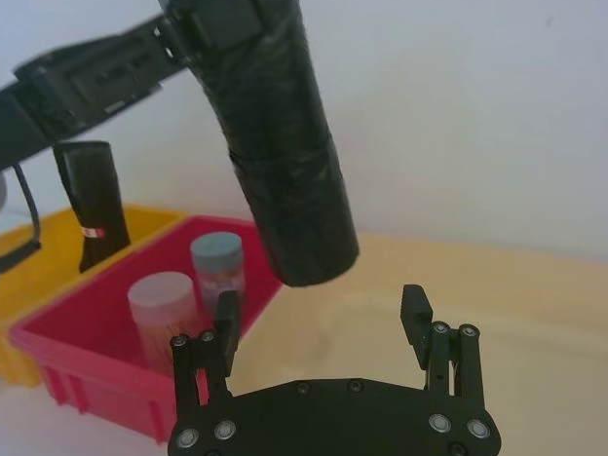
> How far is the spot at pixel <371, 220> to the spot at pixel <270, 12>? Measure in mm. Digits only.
326
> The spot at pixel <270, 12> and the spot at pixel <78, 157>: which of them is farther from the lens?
spot at pixel <78, 157>
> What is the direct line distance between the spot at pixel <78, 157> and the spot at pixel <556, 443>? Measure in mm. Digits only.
468
